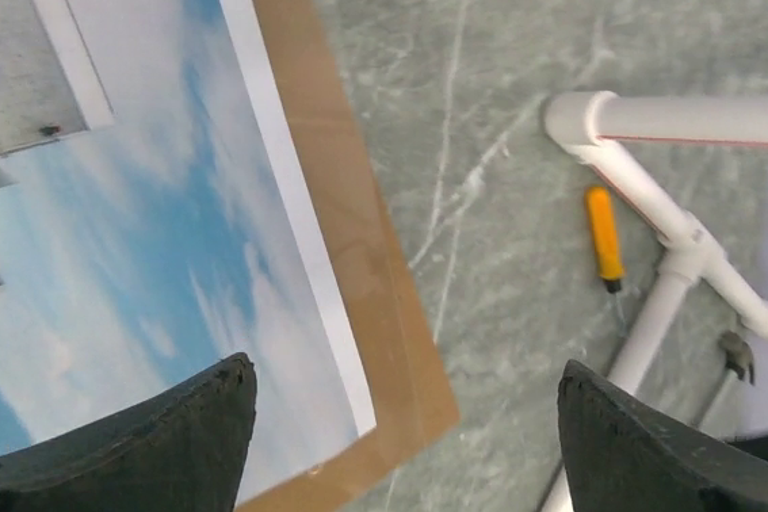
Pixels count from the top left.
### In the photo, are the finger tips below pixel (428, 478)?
No.

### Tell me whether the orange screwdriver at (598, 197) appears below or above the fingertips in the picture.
Above.

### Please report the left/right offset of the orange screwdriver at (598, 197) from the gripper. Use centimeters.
13 cm to the right.

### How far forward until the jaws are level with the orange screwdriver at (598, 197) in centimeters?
Roughly 25 cm.

